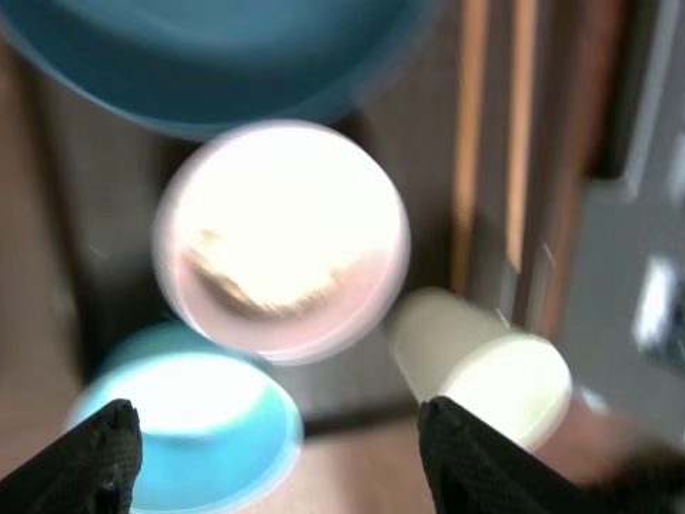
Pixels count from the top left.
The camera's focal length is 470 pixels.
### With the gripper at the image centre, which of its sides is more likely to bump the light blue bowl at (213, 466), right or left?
left

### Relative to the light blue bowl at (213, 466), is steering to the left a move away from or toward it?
toward

